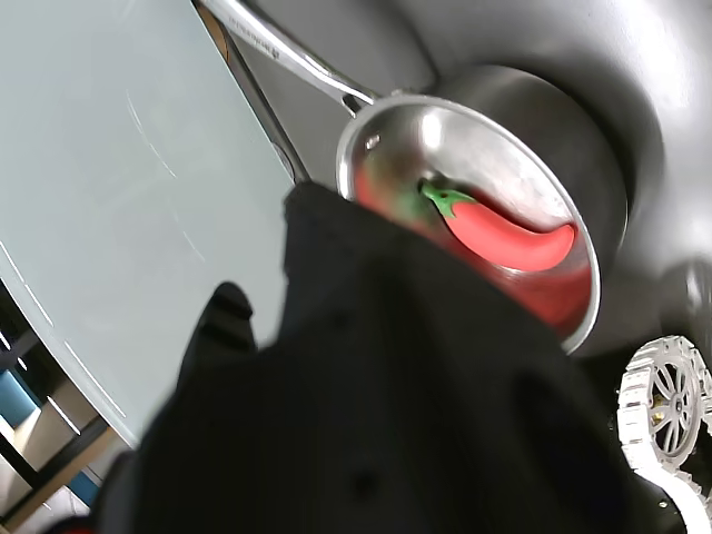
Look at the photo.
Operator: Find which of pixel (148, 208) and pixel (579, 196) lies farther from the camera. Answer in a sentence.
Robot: It's pixel (148, 208).
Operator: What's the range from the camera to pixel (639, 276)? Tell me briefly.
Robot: Approximately 31.9 cm.
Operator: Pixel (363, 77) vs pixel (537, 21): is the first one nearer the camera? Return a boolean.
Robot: False
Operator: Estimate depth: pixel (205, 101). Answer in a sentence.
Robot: It's about 55.6 cm away.
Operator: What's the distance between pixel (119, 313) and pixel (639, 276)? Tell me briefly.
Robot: About 55.9 cm, straight-line.
